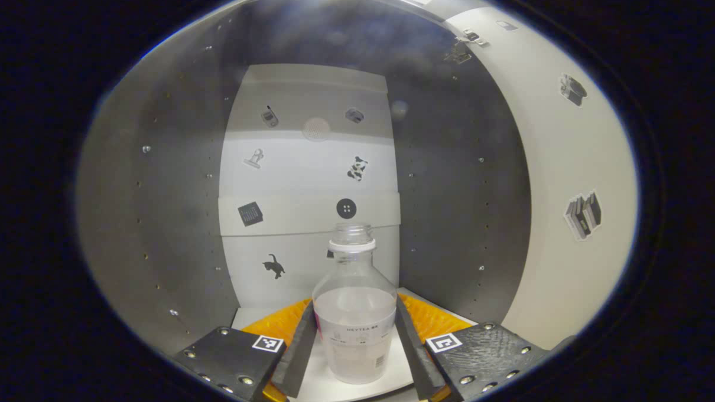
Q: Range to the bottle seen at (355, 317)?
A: Estimated at 0.097 m.
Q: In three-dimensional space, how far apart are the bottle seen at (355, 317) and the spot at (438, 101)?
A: I'd say 0.359 m.
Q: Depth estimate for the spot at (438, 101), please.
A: Maybe 0.266 m.
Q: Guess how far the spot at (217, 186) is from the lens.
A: Close to 0.267 m.
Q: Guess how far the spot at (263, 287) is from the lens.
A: Roughly 0.300 m from the viewpoint.
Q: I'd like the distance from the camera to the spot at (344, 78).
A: Around 0.382 m.
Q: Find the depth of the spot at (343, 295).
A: Approximately 0.105 m.
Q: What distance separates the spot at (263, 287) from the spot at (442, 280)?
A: Looks like 0.336 m.
